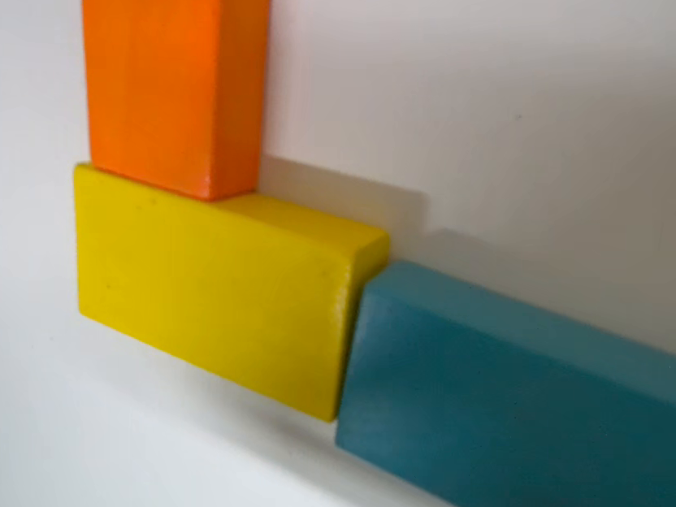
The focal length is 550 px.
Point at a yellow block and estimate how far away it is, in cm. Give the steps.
Pixel: (219, 281)
Opposite edges: (182, 359), (238, 196)
Apparent size = √((238 − 182)² + (359 − 196)²) = 172 px
Actual size ≈ 3.1 cm
Depth = focal length × actual size / apparent size = 550 × 3.1 / 172 = 9.9 cm
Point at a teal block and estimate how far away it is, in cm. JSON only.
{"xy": [572, 444], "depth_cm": 7.6}
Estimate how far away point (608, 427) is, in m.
0.073
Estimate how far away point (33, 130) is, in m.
0.121
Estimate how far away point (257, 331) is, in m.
0.095
